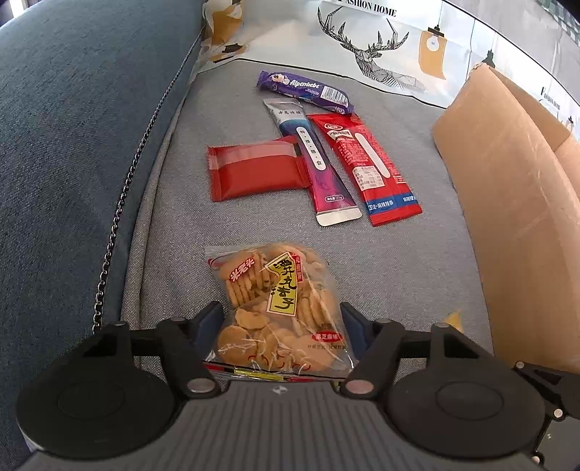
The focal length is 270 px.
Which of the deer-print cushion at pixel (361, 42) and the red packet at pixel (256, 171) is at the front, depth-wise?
The red packet

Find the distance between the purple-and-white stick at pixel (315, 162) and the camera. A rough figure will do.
~22cm

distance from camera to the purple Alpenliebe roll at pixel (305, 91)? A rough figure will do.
~26cm

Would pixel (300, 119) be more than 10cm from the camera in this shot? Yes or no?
Yes

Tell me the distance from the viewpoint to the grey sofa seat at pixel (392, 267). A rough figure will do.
~20cm

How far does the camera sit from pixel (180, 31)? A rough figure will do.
~21cm

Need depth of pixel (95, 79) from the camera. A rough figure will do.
~10cm

